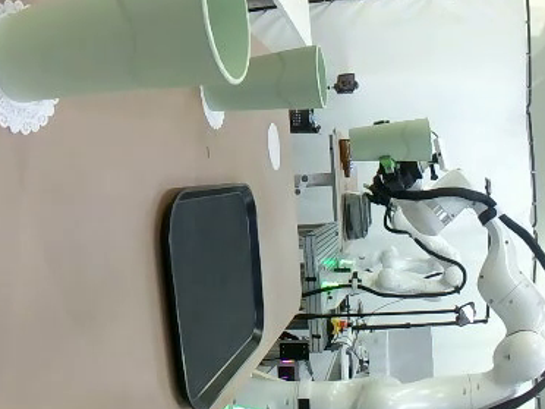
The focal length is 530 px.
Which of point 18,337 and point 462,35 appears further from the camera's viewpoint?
point 462,35

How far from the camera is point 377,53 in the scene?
357.4 centimetres

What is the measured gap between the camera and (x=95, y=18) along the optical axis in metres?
0.279

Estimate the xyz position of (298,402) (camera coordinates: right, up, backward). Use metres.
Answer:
(0.054, -0.425, -1.090)

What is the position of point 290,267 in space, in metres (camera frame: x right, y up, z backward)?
(0.041, -0.141, -1.192)

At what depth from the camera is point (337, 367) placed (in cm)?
272.3

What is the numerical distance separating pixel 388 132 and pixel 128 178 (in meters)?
0.639

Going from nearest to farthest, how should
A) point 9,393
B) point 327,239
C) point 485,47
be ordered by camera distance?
1. point 9,393
2. point 327,239
3. point 485,47

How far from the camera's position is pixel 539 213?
12.546 feet

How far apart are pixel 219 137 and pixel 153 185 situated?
231mm

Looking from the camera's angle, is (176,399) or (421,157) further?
(421,157)

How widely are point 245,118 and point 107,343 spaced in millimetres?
545

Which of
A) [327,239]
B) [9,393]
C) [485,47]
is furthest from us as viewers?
[485,47]

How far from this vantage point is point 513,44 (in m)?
3.439

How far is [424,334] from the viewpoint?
264.2 centimetres

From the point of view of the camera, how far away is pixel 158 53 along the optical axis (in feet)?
0.918

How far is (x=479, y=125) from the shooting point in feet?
11.651

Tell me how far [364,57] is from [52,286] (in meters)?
3.496

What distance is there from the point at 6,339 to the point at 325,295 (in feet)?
8.052

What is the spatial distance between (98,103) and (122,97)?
0.151ft

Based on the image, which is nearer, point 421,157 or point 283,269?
point 421,157

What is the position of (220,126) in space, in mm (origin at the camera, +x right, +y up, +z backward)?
(-76, 114, -771)

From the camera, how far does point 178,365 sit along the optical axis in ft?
1.856
